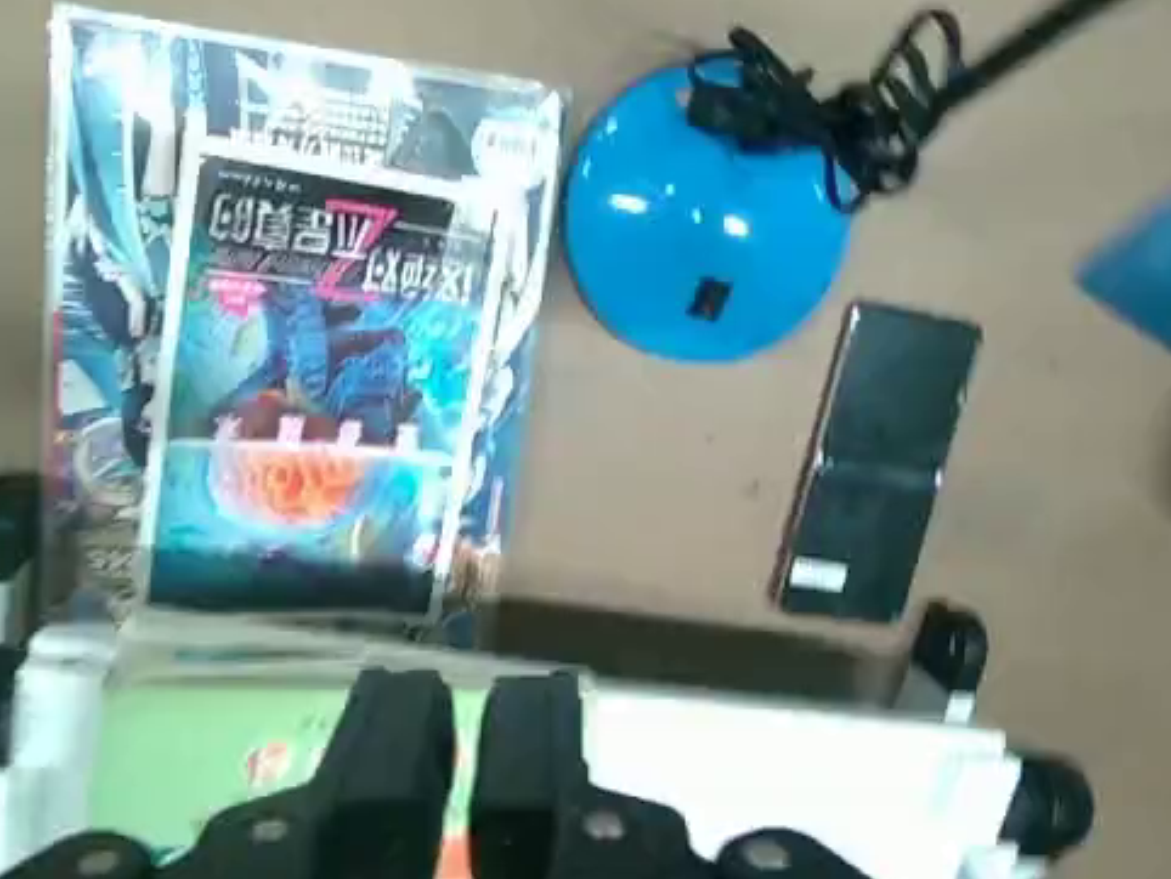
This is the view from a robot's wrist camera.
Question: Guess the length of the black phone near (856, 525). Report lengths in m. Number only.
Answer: 0.165

